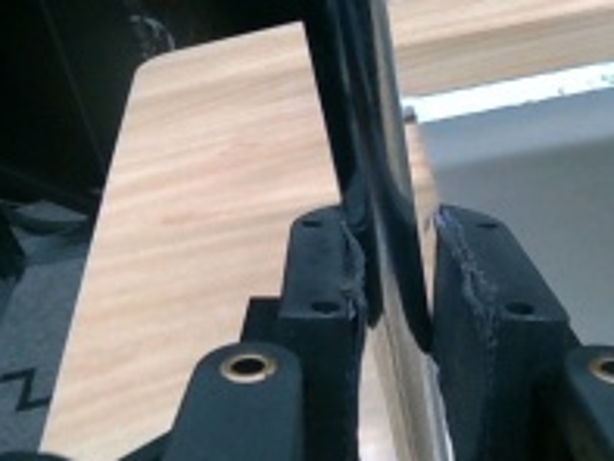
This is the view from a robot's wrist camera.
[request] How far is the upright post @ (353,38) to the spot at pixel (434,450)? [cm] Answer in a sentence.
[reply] The distance is about 8.2cm.
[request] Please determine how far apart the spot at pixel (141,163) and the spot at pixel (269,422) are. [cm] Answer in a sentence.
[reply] That's roughly 34.9cm.
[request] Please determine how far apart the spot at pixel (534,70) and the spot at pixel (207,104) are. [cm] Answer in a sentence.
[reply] I'd say 20.5cm.
